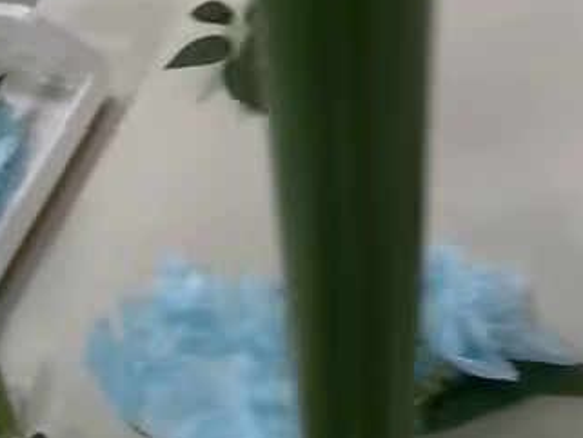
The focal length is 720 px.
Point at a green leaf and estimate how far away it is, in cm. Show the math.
Pixel: (207, 49)
Edge pixels: (173, 59), (231, 44)
Size in pixels = √((231 - 173)² + (59 - 44)²) = 60 px
True size ≈ 5.1 cm
Depth = focal length × true size / size in pixels = 720 × 5.1 / 60 = 61.2 cm
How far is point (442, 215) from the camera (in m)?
0.404
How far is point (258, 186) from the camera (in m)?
0.515
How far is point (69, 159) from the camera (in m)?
0.709
